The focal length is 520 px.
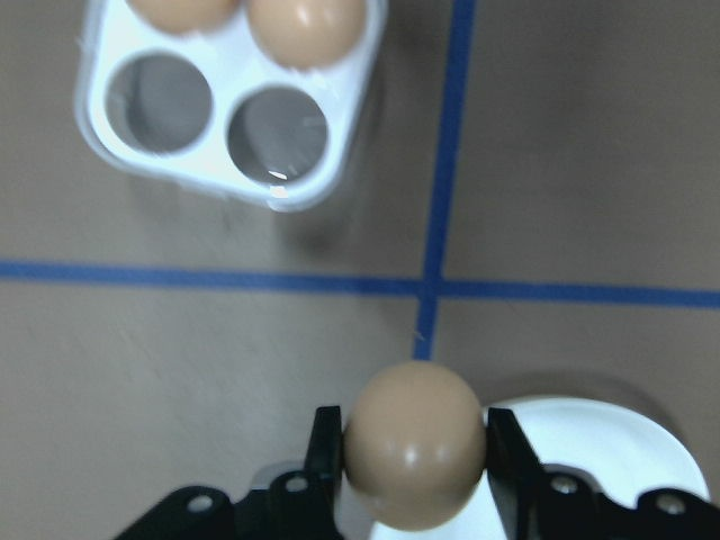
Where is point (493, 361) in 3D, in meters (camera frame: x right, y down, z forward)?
(0.066, 0.047, 0.266)

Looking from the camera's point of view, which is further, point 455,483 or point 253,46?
point 253,46

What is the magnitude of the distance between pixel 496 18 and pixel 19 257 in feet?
0.787

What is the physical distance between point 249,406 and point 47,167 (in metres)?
0.145

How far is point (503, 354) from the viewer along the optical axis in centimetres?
26.5

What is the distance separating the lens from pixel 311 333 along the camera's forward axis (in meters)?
0.256

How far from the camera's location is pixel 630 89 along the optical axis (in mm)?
235

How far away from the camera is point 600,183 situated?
0.245m

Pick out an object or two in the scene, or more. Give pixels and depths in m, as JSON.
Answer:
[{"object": "egg", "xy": [415, 444], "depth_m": 0.129}]

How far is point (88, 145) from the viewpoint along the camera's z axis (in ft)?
0.751

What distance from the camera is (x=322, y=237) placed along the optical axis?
24.5 cm

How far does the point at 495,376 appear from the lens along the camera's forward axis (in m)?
0.268

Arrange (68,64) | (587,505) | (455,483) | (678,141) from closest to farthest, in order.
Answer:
1. (587,505)
2. (455,483)
3. (68,64)
4. (678,141)

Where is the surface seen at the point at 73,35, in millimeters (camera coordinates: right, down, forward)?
(-122, -99, 218)

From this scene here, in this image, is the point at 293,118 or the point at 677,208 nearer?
the point at 293,118

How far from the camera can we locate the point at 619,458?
0.917 feet

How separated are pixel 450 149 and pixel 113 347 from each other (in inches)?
7.35

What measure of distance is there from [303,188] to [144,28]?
0.262ft
